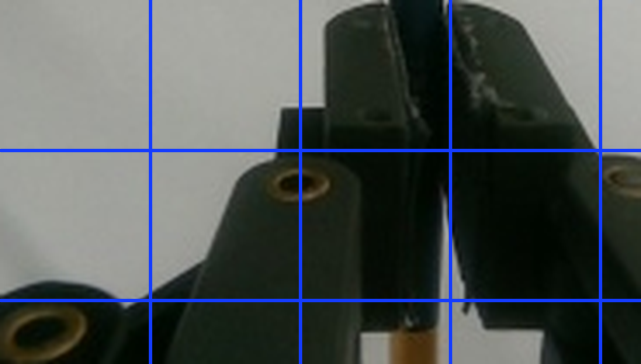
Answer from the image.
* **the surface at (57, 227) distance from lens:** 18 centimetres
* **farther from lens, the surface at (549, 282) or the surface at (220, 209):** the surface at (220, 209)
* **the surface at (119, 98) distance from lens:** 21 centimetres
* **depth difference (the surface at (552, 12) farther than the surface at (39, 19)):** 9 centimetres
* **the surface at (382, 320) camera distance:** 8 centimetres
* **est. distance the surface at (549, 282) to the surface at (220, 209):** 13 centimetres
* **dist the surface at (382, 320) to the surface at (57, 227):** 12 centimetres
